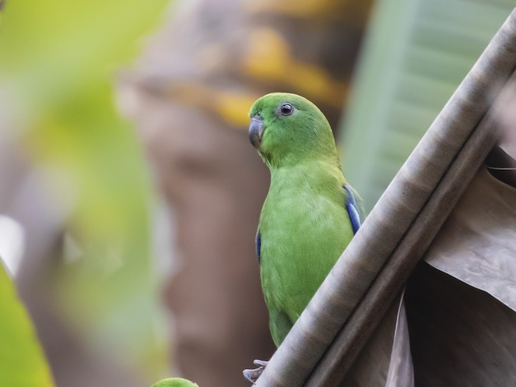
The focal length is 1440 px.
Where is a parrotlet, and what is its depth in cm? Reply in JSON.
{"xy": [297, 208], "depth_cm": 47.6}
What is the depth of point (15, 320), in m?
0.521
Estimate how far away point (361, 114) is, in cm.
65.4
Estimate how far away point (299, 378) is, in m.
0.366
